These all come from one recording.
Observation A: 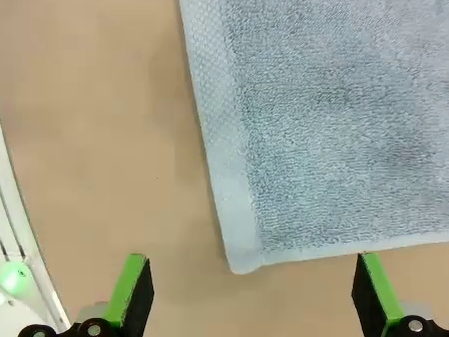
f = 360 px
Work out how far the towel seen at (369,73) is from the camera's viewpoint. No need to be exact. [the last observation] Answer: The camera sees the towel seen at (369,73) at a depth of 15cm.
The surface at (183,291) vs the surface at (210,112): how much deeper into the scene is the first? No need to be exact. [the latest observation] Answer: Along the optical axis, the surface at (183,291) is offset behind the surface at (210,112) by 4cm.
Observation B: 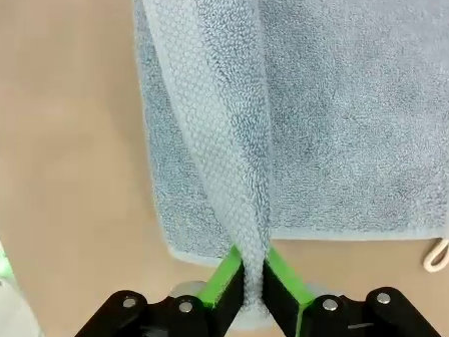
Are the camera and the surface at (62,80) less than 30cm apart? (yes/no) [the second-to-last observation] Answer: yes
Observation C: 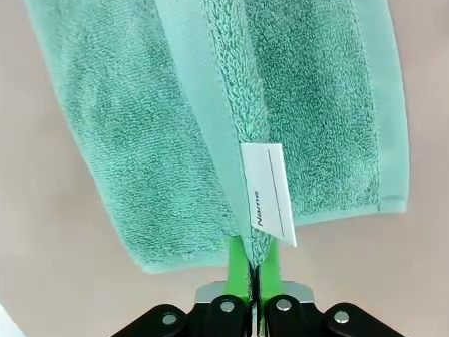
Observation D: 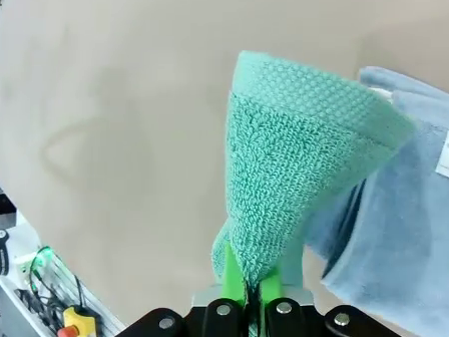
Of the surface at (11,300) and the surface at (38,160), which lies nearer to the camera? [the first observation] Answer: Of the surface at (38,160) and the surface at (11,300), the one nearer the lens is the surface at (38,160).
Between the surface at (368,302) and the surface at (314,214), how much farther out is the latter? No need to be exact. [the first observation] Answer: Subtracting the depth of the surface at (368,302) from that of the surface at (314,214) gives 7cm.
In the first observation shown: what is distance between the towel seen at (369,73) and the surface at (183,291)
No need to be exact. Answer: The towel seen at (369,73) and the surface at (183,291) sit about 15cm from each other.
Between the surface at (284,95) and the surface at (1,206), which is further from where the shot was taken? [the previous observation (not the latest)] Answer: Of the surface at (1,206) and the surface at (284,95), the more distant from the viewpoint is the surface at (1,206).
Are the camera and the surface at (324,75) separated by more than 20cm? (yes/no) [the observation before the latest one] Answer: no
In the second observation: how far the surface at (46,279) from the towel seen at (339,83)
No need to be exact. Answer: A string stretched from the surface at (46,279) to the towel seen at (339,83) would measure 28cm.
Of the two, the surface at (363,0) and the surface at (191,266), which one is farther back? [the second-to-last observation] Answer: Measured from the camera, the farther of the surface at (363,0) and the surface at (191,266) is the surface at (191,266).
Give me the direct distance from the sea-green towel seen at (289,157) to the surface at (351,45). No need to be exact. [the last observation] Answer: The 3D distance between the sea-green towel seen at (289,157) and the surface at (351,45) comes to 23cm.
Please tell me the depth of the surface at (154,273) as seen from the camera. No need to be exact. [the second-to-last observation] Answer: The photo places the surface at (154,273) at a depth of 25cm.
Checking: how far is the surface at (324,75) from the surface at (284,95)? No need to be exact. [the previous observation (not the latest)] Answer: Taking depth into account, the surface at (324,75) and the surface at (284,95) are 2cm apart.
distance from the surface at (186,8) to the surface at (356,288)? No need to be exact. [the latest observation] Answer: The distance separating the surface at (186,8) and the surface at (356,288) is roughly 35cm.
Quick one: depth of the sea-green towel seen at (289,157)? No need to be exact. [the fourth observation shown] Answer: Seen from the camera, the sea-green towel seen at (289,157) lies at a depth of 12cm.
